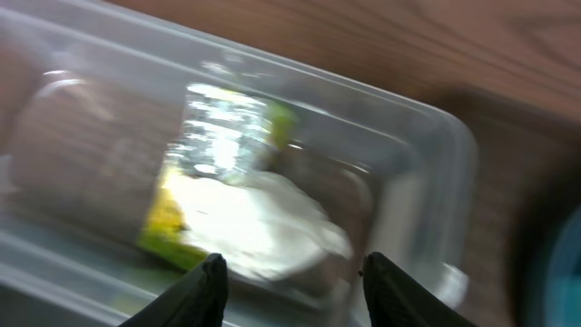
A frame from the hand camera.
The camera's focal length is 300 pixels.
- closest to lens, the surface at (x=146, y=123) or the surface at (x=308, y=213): the surface at (x=308, y=213)
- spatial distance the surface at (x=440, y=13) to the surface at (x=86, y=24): 27.9 cm
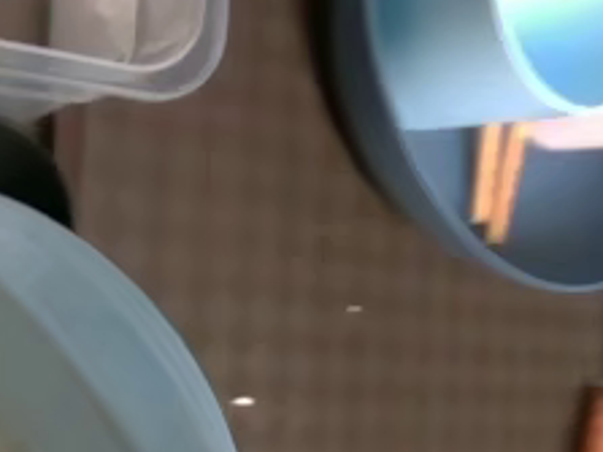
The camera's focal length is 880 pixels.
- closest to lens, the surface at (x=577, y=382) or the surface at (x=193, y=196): the surface at (x=193, y=196)
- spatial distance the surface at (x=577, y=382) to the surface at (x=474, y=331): 7.2 cm
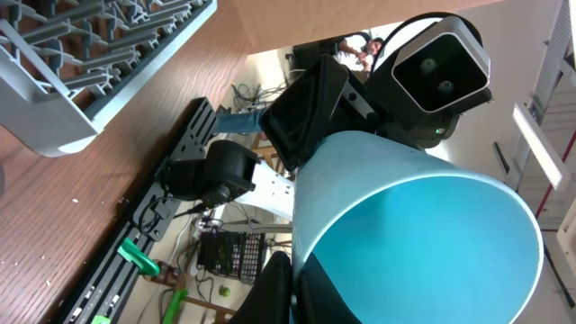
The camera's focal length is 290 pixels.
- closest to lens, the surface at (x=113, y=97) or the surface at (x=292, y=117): the surface at (x=292, y=117)
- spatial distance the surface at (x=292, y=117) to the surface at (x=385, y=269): 10.1 cm
